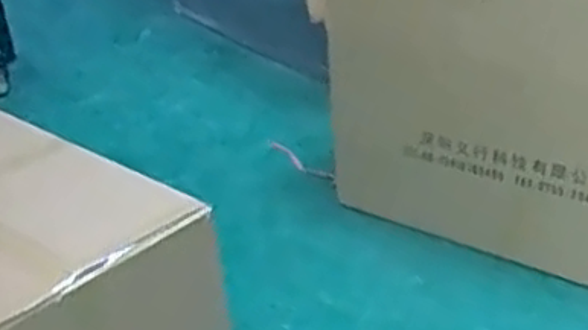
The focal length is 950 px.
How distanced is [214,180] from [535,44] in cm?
75.7

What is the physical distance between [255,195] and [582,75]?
72.3cm

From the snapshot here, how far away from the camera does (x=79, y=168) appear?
1.430m

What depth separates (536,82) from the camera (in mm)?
1511

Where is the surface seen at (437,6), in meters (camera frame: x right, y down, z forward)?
(0.240, -0.265, 1.566)

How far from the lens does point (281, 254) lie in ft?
5.717

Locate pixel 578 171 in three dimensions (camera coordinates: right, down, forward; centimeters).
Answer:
(46.5, 1.0, 151.3)

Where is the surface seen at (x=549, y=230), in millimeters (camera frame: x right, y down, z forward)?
(430, 111, 1565)

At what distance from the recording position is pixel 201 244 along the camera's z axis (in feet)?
3.848

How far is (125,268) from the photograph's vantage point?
43.63 inches

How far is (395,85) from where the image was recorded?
65.62 inches

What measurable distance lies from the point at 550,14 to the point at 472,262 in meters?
0.497

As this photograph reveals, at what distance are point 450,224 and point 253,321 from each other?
15.16 inches

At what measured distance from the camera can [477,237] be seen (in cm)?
164.8

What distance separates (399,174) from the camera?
1691mm

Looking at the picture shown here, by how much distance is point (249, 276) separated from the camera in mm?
1687
